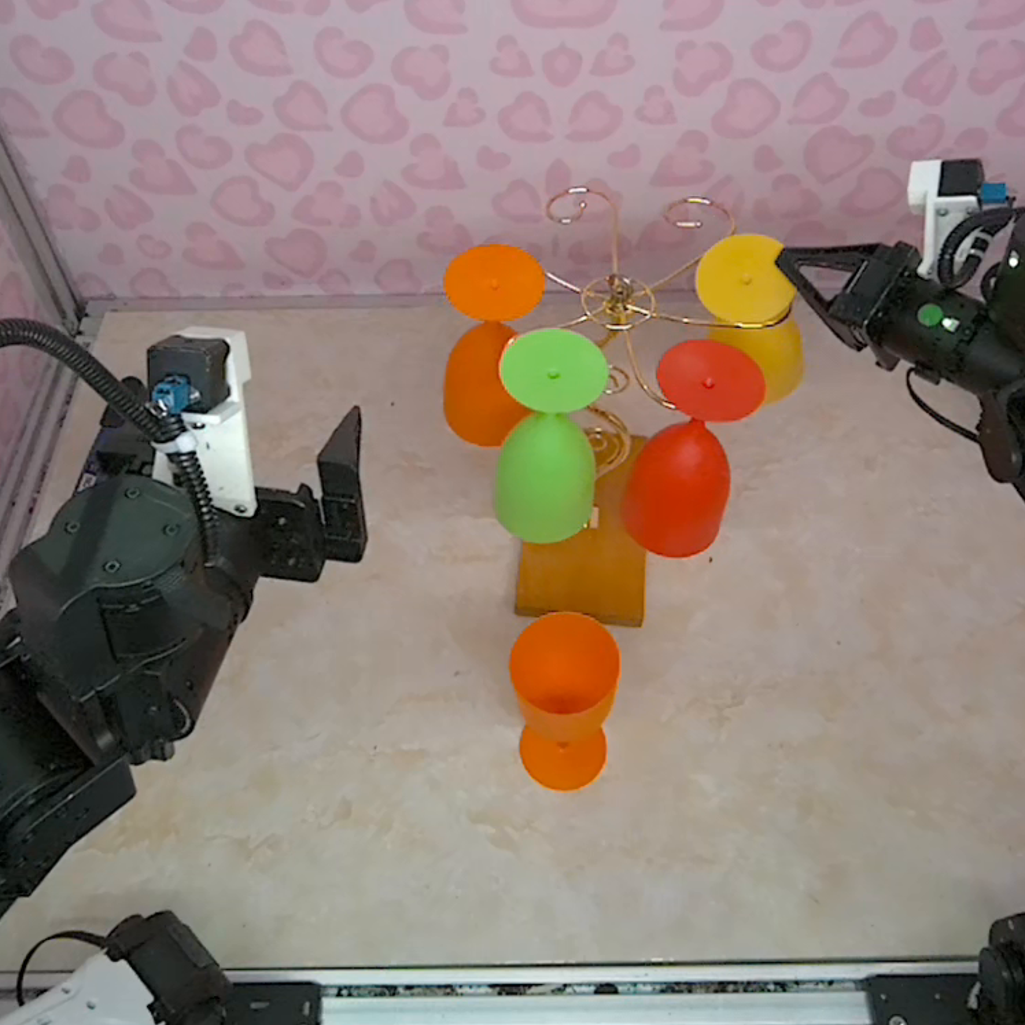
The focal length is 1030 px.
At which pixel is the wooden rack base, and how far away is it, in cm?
(594, 570), 98.3 cm
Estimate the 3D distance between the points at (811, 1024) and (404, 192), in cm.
86.2
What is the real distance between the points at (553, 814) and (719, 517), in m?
0.289
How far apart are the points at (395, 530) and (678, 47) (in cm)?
55.8
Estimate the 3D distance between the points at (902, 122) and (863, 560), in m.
0.461
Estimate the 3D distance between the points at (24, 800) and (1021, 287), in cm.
57.8
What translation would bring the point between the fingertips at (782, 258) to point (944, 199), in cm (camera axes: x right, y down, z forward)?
9.4, -3.2, -6.4
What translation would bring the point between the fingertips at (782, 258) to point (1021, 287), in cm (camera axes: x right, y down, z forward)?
9.8, 3.7, -16.0
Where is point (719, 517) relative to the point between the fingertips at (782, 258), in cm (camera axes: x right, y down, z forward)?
-3.9, 19.9, 4.0
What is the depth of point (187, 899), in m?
0.818
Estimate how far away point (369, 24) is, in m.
0.997
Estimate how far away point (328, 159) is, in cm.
111.4
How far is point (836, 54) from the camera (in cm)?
102.4
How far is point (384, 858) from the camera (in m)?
0.834
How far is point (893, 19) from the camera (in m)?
1.001
